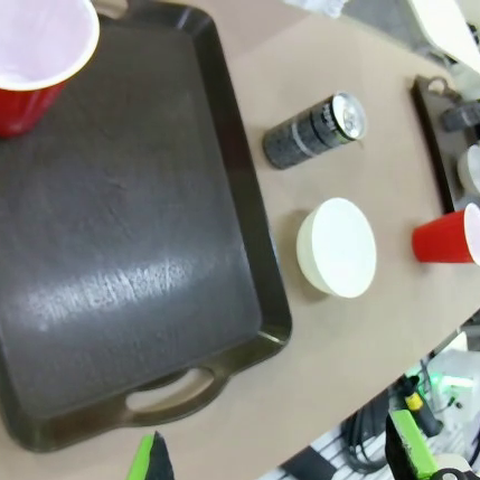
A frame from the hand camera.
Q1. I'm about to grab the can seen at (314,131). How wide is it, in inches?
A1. 1.9 inches

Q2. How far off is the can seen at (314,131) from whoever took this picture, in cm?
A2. 39.2 centimetres

